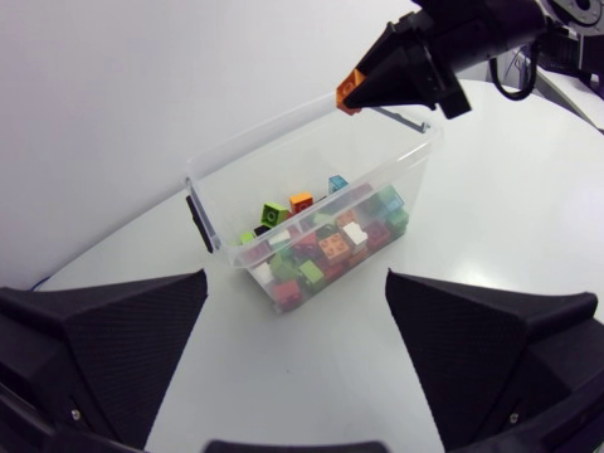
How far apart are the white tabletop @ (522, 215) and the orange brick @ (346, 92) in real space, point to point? 39.1 centimetres or so.
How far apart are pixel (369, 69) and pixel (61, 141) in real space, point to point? 54.9 centimetres or so.
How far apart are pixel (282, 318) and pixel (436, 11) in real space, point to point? 37.9 centimetres or so.
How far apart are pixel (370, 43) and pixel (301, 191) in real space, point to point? 53.1 centimetres or so.
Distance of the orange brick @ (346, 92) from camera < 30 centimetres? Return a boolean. True
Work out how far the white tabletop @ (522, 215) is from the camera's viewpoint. Estimated at 38.8 centimetres.
